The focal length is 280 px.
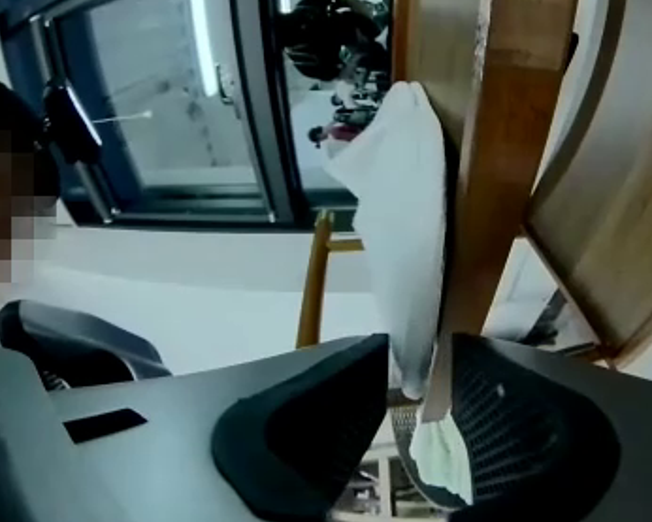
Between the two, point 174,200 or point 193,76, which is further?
point 174,200

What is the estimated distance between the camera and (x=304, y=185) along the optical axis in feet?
3.85

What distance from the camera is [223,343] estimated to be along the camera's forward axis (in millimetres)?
1237

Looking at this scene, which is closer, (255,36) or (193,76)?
(255,36)

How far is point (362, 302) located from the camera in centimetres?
87.5

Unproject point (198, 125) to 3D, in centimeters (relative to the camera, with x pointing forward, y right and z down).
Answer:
(96.7, -48.6, -46.4)

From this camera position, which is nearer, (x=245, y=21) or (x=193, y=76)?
(x=245, y=21)

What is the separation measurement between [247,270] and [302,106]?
2.035 feet

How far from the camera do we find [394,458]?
149.1cm

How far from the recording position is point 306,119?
3.367 ft

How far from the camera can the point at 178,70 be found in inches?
32.29

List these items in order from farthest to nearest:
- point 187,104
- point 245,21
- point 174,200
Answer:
1. point 174,200
2. point 187,104
3. point 245,21

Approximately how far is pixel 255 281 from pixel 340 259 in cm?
27.2

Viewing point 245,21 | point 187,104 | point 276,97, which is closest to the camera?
point 245,21

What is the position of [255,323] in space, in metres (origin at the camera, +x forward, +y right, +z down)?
(1.055, -0.252, 0.221)

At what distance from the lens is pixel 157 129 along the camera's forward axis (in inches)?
39.35

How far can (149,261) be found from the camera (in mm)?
1026

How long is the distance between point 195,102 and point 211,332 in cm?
85.0

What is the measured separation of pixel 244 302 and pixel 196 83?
2.410ft

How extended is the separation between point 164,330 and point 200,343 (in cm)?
16.0

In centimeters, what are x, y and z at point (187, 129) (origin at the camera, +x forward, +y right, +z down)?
(98.4, -53.7, -45.6)

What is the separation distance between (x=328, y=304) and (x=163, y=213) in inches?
29.92

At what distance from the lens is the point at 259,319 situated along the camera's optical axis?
102.7 cm
